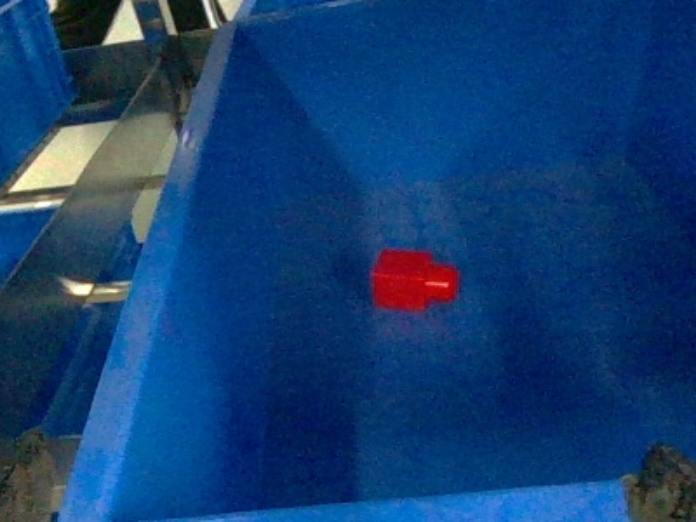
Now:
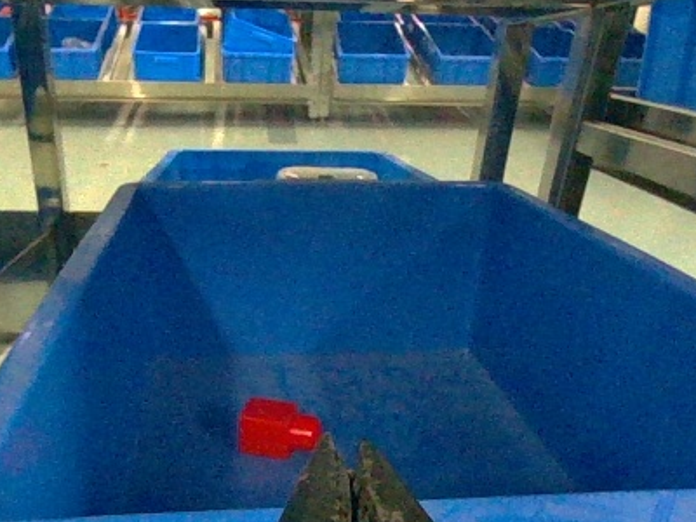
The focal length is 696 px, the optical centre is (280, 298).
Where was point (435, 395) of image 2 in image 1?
[586, 218]
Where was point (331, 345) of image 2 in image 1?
[467, 168]
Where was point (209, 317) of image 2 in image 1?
[333, 155]
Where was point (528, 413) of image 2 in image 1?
out of view
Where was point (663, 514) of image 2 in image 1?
out of view
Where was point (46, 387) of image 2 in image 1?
[171, 325]
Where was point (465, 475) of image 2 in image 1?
[620, 315]
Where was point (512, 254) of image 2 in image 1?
[684, 45]
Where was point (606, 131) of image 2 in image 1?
out of view
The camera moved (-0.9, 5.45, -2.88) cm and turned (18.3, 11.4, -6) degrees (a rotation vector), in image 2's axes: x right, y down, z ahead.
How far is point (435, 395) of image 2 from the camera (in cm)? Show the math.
Same point in image 1: (586, 218)
Lens distortion: small
With the camera's turn undone = (586, 218) rotated by (-18.3, -11.4, 6) degrees = (431, 465)
Shift in y = 465 − 395 = 70 px
Pixels from centre = 465 − 298 = 167 px
Depth = (focal length × move down − pixels from centre × move ahead) / shift = (696 × 5.45 − 167 × (-2.88)) / 70 = (3793.2 − (-480.96)) / 70 = 4274.16 / 70 = 61.1 cm
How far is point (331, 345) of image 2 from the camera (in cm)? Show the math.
Same point in image 1: (467, 168)
Lens distortion: small
With the camera's turn undone = (467, 168) rotated by (-18.3, -11.4, 6) degrees = (323, 406)
Shift in y = 406 − 345 = 61 px
Pixels from centre = 406 − 298 = 108 px
Depth = (focal length × move down − pixels from centre × move ahead) / shift = (696 × 5.45 − 108 × (-2.88)) / 61 = (3793.2 − (-311.04)) / 61 = 4104.24 / 61 = 67.3 cm
